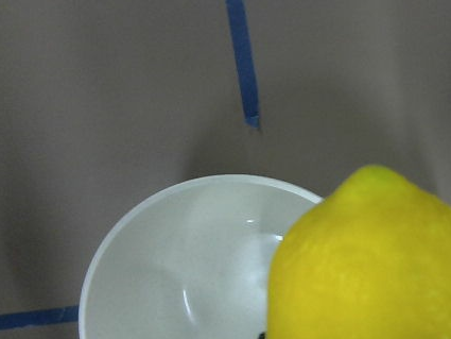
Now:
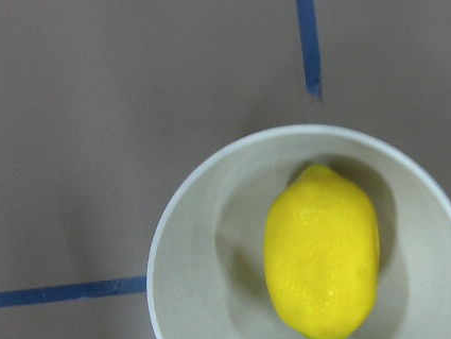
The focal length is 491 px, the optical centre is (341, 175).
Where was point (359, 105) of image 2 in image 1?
[297, 137]
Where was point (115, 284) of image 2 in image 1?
[61, 312]
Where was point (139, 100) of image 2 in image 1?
[78, 132]
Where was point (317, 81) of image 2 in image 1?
[256, 113]
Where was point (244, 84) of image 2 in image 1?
[183, 116]
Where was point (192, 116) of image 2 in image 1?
[132, 148]
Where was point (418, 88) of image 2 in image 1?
[356, 120]
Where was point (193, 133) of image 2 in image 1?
[133, 164]
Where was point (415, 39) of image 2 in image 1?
[351, 71]
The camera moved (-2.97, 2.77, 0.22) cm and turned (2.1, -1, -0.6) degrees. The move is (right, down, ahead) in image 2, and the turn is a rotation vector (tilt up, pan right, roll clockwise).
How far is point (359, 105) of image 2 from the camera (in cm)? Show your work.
Match in image 1: (297, 137)
Lens distortion: small
Corrected for the turn = (297, 137) rotated by (-2.1, 1, 0.6) degrees = (306, 155)
Shift in x = 306 - 359 = -53 px
Pixels from centre = 306 - 341 = -35 px
Depth = (focal length * move right - pixels from centre * move ahead) / shift = (491 * (-2.97) - (-35) * 0.22) / (-53) = (-1458.27 - (-7.7)) / (-53) = -1450.57 / (-53) = 27.4 cm
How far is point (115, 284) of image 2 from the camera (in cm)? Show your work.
Match in image 1: (61, 312)
Lens distortion: small
Corrected for the turn = (61, 312) rotated by (-2.1, 1, 0.6) degrees = (68, 327)
Shift in x = 68 - 115 = -47 px
Pixels from centre = 68 - 341 = -273 px
Depth = (focal length * move right - pixels from centre * move ahead) / shift = (491 * (-2.97) - (-273) * 0.22) / (-47) = (-1458.27 - (-60.06)) / (-47) = -1398.21 / (-47) = 29.7 cm
